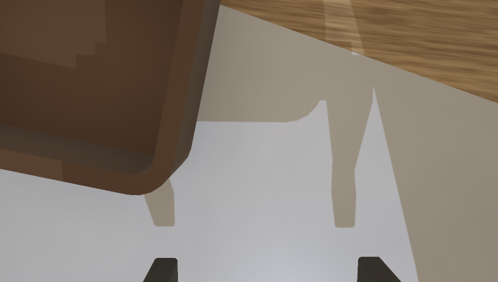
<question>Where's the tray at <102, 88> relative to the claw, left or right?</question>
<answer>Left.</answer>
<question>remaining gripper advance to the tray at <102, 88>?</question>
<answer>Roughly 2.6cm.</answer>
